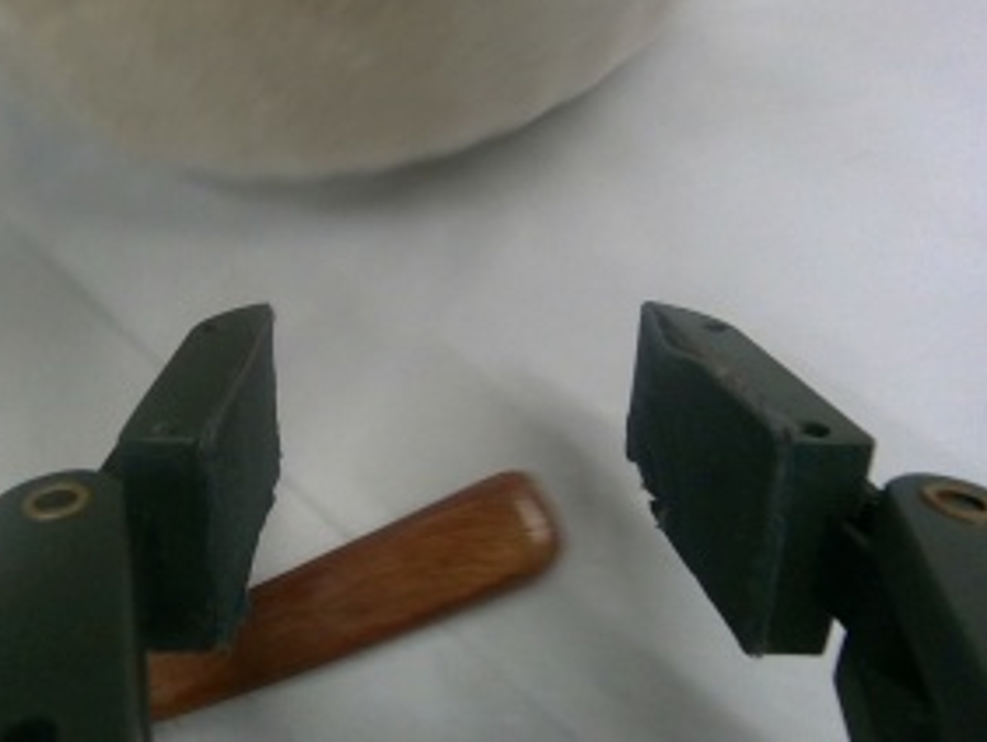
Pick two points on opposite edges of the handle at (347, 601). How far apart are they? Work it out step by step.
Real span ~ 1.4 cm
Edges: (326, 557), (368, 645)
Apparent span = sqrt((368 - 326)**2 + (645 - 557)**2) = 98 px
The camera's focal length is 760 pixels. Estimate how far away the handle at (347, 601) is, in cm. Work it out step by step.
Depth = focal length * real span / apparent span = 760 * 1.4 / 98 = 10.9 cm
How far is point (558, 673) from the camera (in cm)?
10.9
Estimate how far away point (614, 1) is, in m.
0.111
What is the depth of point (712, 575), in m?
0.080
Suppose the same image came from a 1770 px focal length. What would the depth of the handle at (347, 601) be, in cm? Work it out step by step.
Depth = focal length * real span / apparent span = 1770 * 1.4 / 98 = 25.3 cm
